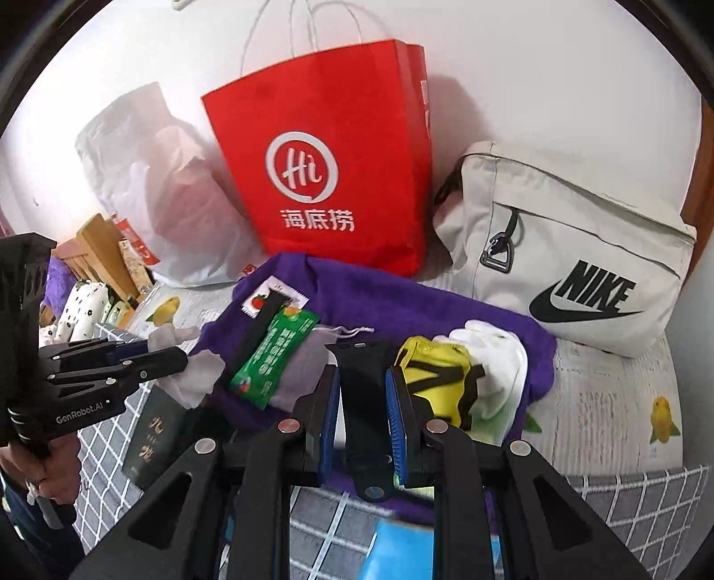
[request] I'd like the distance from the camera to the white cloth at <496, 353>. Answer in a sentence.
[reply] The scene depth at the white cloth at <496, 353> is 8.3 in.
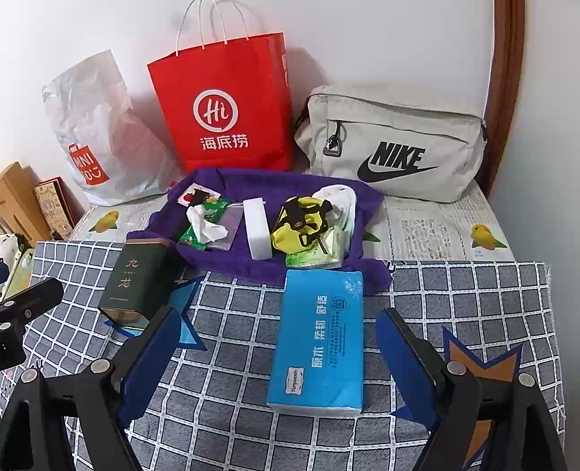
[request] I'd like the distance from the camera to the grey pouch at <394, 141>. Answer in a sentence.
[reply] The scene depth at the grey pouch at <394, 141> is 16.5 in.
